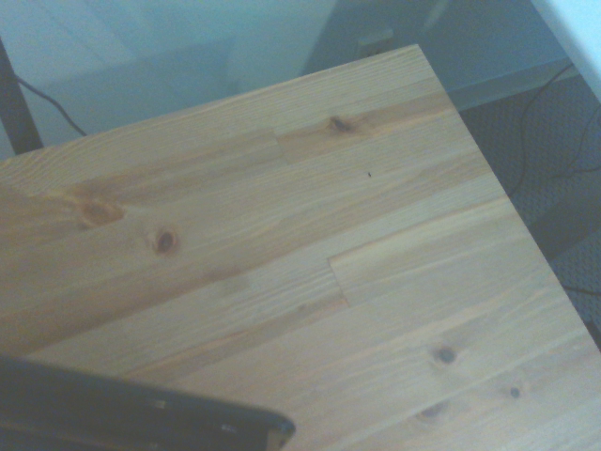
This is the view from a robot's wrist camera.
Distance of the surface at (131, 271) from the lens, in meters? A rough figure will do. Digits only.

0.47

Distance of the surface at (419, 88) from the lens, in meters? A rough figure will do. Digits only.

0.58

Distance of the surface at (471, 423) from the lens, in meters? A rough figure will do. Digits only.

0.45

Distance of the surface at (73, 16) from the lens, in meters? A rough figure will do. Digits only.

0.77

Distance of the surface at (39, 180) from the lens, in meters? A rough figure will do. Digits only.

0.49

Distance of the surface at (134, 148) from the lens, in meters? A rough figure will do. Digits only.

0.51

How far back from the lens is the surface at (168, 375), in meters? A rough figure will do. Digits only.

0.44

